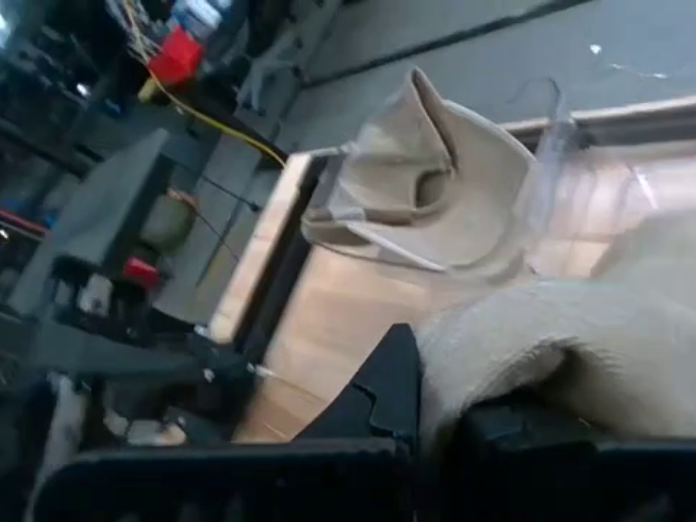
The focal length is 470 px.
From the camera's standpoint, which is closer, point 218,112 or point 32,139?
point 32,139

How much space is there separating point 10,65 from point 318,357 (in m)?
3.68

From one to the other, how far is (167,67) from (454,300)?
83.03 inches

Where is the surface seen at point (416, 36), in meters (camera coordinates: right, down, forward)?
(0.366, -1.180, 2.459)

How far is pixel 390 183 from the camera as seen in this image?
0.51m

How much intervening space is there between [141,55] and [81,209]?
1299 millimetres

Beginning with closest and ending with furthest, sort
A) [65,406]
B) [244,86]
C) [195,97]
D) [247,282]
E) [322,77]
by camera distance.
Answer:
[65,406] → [247,282] → [195,97] → [322,77] → [244,86]

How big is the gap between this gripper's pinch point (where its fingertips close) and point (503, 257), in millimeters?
294

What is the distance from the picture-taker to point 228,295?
773 mm

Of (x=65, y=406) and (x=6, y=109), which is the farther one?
(x=6, y=109)

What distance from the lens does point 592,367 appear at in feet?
0.24

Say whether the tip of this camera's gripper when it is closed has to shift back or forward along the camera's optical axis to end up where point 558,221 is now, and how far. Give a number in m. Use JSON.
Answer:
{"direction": "forward", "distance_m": 0.282}

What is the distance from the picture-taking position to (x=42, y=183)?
3.26m

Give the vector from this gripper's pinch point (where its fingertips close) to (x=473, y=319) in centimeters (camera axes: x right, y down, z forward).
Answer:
(0.6, -0.8, -1.9)

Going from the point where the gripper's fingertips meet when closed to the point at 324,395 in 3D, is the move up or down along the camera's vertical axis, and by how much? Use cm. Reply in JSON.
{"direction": "down", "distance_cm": 13.1}

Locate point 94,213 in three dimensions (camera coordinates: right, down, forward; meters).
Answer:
(-0.575, -0.108, 1.110)

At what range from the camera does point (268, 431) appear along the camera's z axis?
568mm

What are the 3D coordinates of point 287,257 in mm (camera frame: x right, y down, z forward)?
(-85, -5, 686)

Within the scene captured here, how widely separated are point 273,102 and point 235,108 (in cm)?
28.2

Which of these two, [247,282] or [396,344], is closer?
[396,344]

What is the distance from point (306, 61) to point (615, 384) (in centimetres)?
359.8

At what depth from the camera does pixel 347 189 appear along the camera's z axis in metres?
0.52

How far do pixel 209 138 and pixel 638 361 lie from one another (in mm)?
4069

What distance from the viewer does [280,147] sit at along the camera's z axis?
300.4cm

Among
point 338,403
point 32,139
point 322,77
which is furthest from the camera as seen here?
point 322,77

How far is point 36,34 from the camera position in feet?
10.59

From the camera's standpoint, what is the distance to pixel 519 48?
184.6 cm
